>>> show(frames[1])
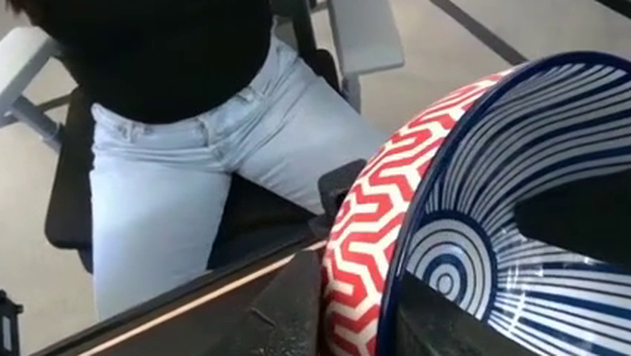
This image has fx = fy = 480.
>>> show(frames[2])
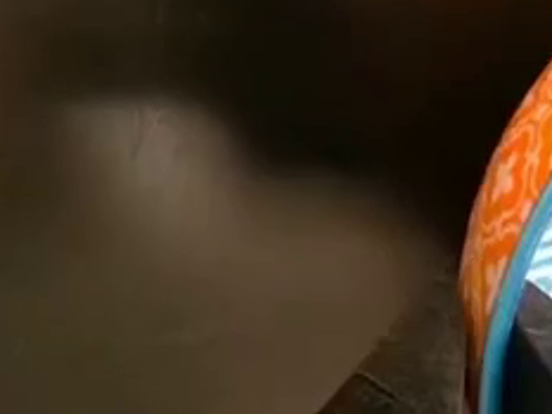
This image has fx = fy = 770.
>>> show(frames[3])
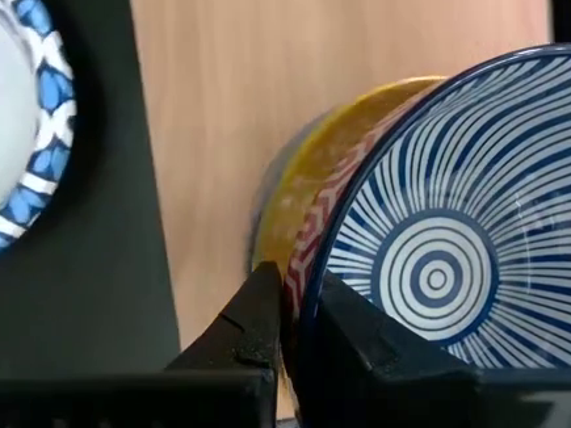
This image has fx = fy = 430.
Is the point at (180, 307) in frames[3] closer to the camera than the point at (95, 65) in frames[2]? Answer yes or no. No
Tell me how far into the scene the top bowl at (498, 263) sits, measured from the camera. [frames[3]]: About 15 cm
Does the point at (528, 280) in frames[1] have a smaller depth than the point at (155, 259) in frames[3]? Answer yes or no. Yes
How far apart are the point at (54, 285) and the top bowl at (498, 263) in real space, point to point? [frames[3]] About 23 cm
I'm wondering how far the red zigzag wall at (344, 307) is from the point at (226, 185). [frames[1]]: About 71 cm
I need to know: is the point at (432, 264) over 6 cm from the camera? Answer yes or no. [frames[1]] Yes
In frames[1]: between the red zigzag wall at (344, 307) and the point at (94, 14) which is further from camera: The point at (94, 14)
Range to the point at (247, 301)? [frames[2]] About 15 cm
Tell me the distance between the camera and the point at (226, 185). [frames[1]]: About 78 cm
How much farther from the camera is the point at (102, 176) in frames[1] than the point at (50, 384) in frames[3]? 71 cm
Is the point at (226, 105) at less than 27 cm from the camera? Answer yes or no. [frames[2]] Yes
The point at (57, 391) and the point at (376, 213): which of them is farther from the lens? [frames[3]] The point at (376, 213)
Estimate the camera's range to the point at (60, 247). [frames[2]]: About 14 cm
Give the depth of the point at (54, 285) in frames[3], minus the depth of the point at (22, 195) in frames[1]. -148 cm
